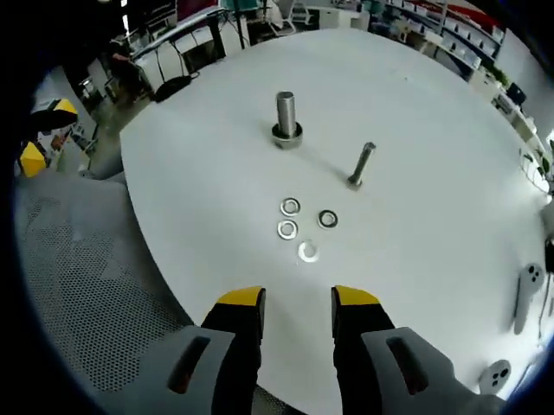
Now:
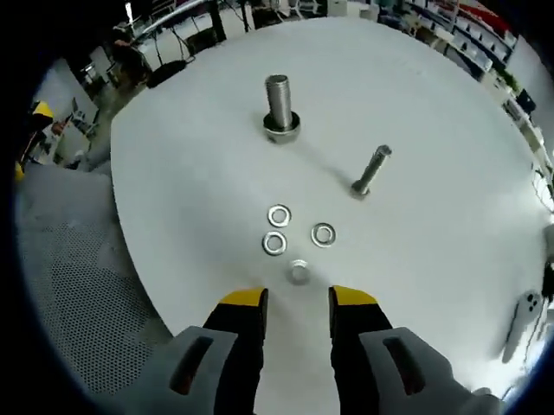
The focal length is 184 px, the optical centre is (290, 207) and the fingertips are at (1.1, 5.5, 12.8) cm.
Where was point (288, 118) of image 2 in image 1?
[293, 128]
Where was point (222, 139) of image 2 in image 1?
[236, 148]
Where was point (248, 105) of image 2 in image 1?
[255, 116]
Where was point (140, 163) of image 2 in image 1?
[157, 172]
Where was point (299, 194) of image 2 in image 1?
[305, 189]
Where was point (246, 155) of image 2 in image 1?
[258, 160]
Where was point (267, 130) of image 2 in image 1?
[275, 137]
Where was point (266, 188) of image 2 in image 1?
[276, 189]
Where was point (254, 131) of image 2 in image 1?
[262, 139]
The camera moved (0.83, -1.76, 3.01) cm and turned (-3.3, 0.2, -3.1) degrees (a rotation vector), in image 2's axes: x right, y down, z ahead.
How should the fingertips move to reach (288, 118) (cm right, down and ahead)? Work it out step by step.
Match in image 1: (293, 128)
Lens distortion: small
Without the rotation = (293, 128) rotated by (3.3, -0.2, 3.1) degrees = (297, 115)
Shift in x = 297 - 288 = 9 px, too small to triangulate
Depth ~ 15.4 cm
Right of the camera ~ -0.2 cm
Down from the camera ~ -8.1 cm
From the fingertips = (right, down, depth) - fingertips = (-0.2, -8.1, 15.4) - (1.1, 5.5, 12.8) = (-1.3, -13.6, 2.6) cm
Would closing now pinch that exact spot? no
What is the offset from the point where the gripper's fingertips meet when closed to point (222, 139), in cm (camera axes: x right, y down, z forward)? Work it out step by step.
Match in image 1: (236, 148)
Lens distortion: too large to triangulate
Depth ~ 17.9 cm
Right of the camera ~ -7.3 cm
Down from the camera ~ -7.4 cm
From the fingertips = (right, down, depth) - fingertips = (-7.3, -7.4, 17.9) - (1.1, 5.5, 12.8) = (-8.4, -12.9, 5.1) cm
Would closing now pinch that exact spot? no
